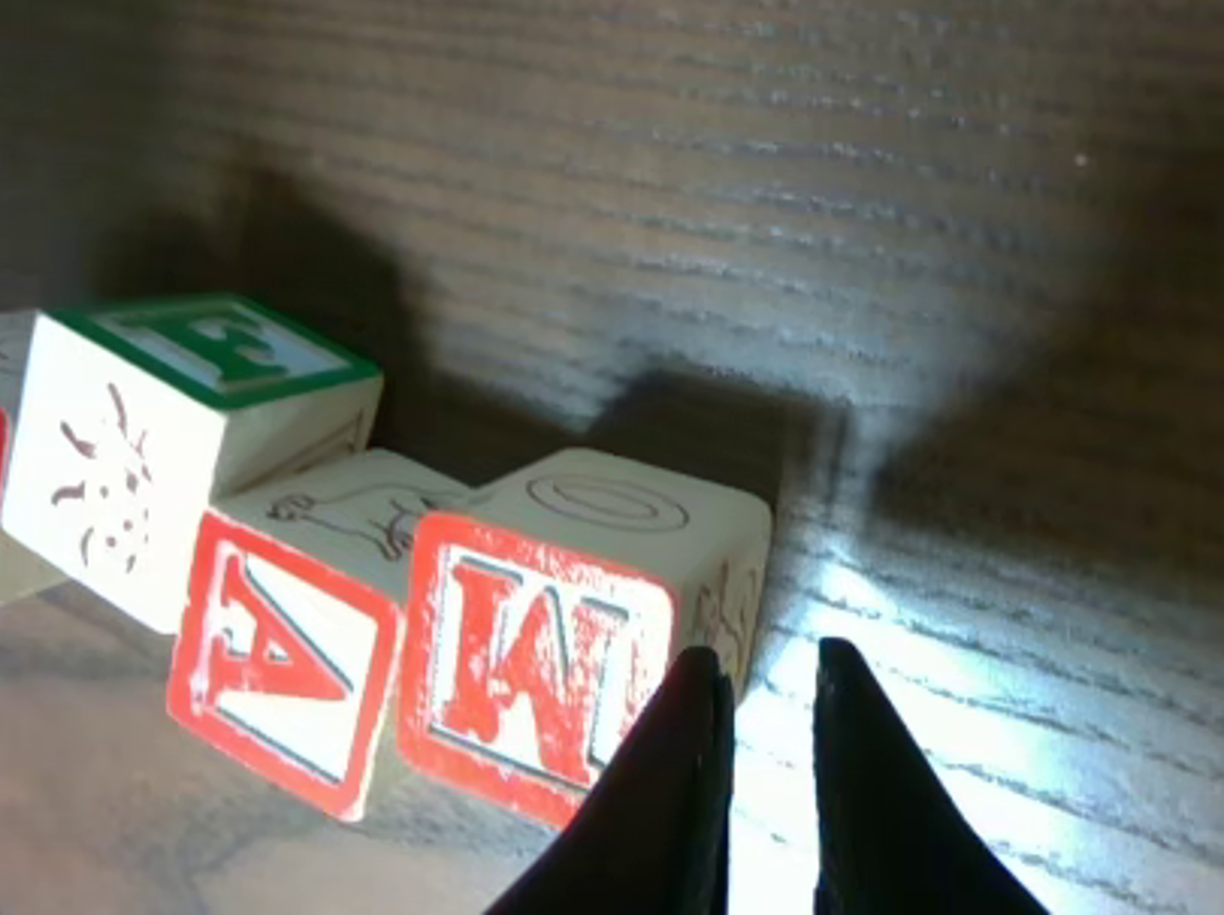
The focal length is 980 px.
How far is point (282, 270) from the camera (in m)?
0.14
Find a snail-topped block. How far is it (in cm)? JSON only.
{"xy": [191, 400], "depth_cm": 10.9}
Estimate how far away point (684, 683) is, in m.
0.08
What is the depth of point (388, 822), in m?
0.15
